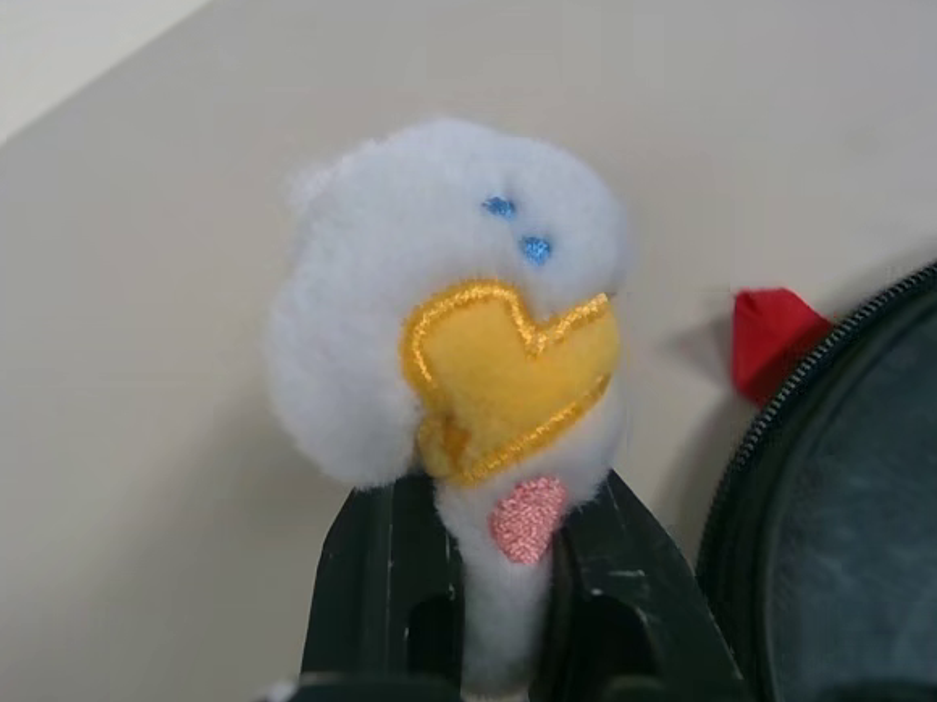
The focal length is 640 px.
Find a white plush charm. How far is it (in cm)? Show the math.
Pixel: (443, 328)
Edges: (269, 367), (619, 437)
Apparent size = √((619 − 269)² + (437 − 367)²) = 357 px
Real size ≈ 4.0 cm
Depth = focal length × real size ÷ apparent size = 640 × 4.0 ÷ 357 = 7.2 cm
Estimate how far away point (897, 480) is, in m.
0.12
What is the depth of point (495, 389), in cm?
6.6
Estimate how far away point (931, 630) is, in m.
0.11
